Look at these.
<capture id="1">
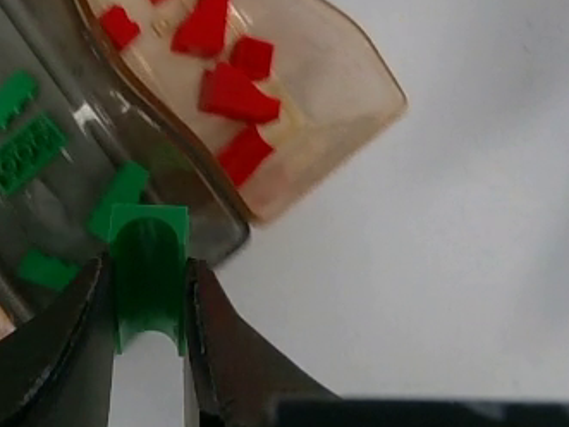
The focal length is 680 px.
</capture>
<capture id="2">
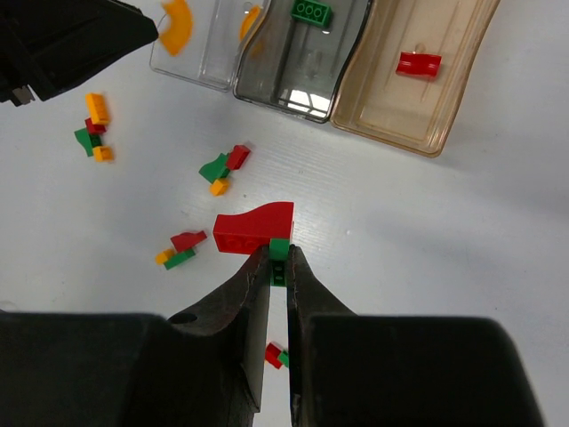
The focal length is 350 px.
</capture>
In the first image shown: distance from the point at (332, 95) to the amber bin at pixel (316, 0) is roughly 43 mm
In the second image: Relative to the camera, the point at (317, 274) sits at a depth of 345 mm.
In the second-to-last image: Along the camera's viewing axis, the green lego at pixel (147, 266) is 140 mm out.
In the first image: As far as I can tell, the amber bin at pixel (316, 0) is 258 mm from the camera.
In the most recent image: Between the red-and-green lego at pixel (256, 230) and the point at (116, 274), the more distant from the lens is the point at (116, 274).
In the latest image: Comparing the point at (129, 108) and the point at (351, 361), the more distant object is the point at (129, 108).
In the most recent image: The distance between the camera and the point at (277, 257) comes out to 135 mm.
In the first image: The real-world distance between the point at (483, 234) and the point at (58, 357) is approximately 302 mm.
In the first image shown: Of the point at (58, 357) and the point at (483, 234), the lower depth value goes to the point at (58, 357).
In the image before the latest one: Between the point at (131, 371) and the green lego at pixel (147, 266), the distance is 148 mm.
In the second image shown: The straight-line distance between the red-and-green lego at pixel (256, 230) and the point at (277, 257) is 16 mm.
